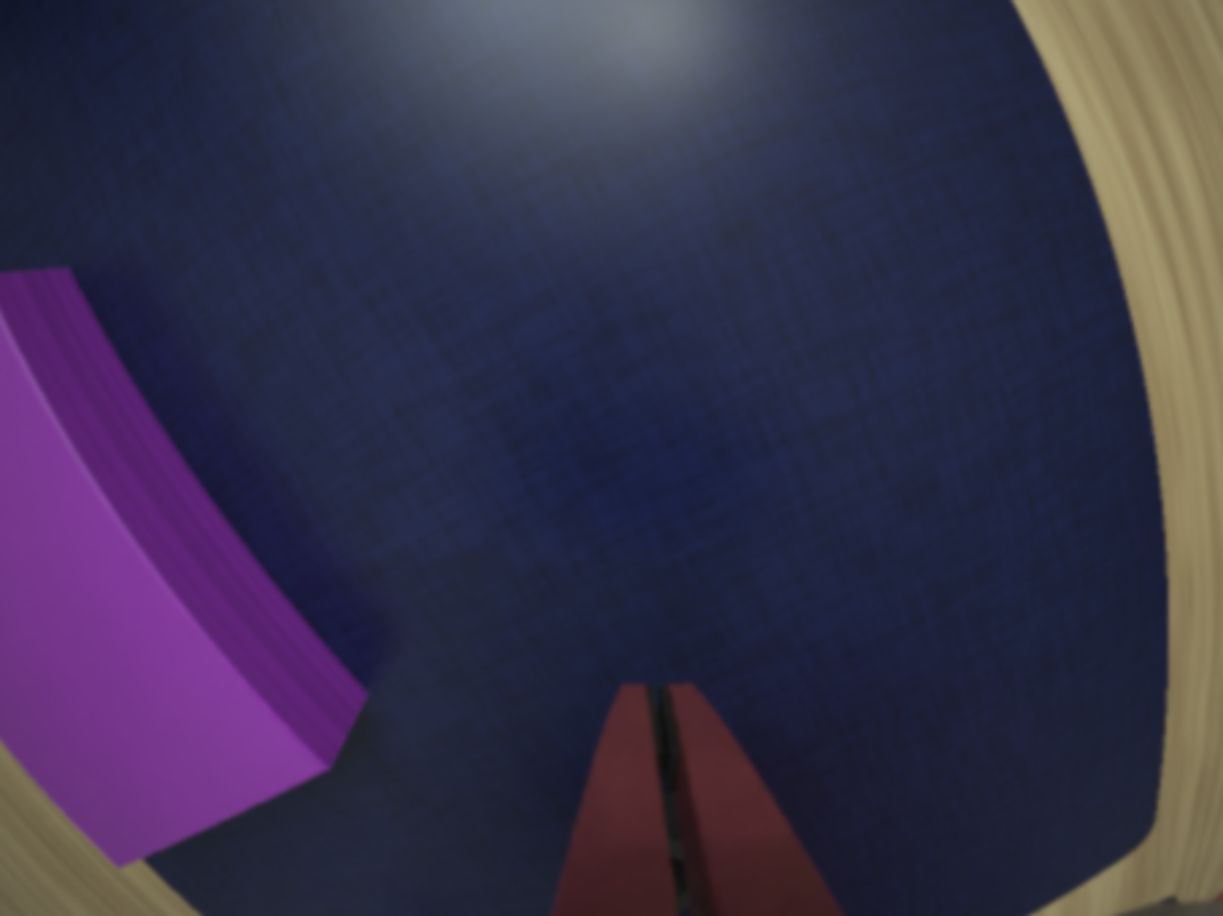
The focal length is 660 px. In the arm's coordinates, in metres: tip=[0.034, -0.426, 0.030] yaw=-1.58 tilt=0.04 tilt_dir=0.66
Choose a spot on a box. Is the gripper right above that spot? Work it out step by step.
Box: pixel (95, 584)
Where the gripper would land: (643, 591)
Offset right in the image ≈ -0.110 m
Offset up in the image ≈ 0.010 m
Image right, in the arm's axes = (cos(yaw), sin(yaw)) = (cos(-1.58), sin(-1.58)) = (-0.009, -1.000)
Image up, in the arm's axes = (-sin(yaw), cos(yaw)) = (1.000, -0.009)
Move = offset right · image right + offset up · image up = -0.110 · (-0.009, -1.000) + 0.010 · (1.000, -0.009) = (0.011, 0.110) m
New position = tip + move = (0.034, -0.426) + (0.011, 0.110) = (0.045, -0.316) m
Length of the move = √(0.011² + 0.110²) = 0.111 m
Lined up (within 0.02 m)? 0.111 ≥ 0.02, so no
